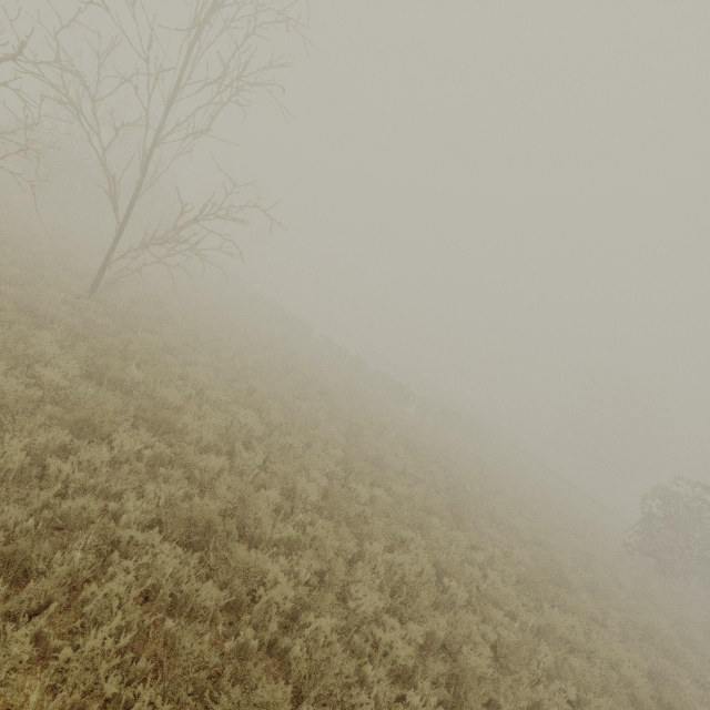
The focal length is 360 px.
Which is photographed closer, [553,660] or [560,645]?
[553,660]

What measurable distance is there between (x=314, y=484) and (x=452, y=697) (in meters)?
4.14

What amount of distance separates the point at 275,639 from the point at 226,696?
1.25 meters

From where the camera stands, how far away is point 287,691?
3.73 meters

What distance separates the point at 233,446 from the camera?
823cm

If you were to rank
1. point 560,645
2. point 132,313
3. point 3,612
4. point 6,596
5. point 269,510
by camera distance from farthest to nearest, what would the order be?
point 132,313 → point 560,645 → point 269,510 → point 6,596 → point 3,612

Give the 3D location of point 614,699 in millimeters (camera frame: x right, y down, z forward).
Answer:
(5176, 6883, 7094)

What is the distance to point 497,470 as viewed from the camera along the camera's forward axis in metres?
21.7

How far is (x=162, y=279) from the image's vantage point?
62.2 ft

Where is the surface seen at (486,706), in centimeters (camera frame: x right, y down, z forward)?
(202, 539, 545)

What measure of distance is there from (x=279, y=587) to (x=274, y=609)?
237 millimetres

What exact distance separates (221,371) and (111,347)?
370 cm

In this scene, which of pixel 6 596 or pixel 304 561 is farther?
pixel 304 561

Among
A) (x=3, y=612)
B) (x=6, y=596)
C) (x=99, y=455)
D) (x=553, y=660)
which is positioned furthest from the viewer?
(x=553, y=660)

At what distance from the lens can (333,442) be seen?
11359mm

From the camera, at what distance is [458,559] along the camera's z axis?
8766mm

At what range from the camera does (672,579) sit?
69.3 ft

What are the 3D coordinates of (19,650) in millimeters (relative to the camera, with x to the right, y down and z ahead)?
(-2782, 2451, 2943)

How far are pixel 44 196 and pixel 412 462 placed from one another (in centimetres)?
2604

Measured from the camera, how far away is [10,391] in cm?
545

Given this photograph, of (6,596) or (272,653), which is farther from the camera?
(272,653)

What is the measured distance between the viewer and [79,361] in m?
7.61
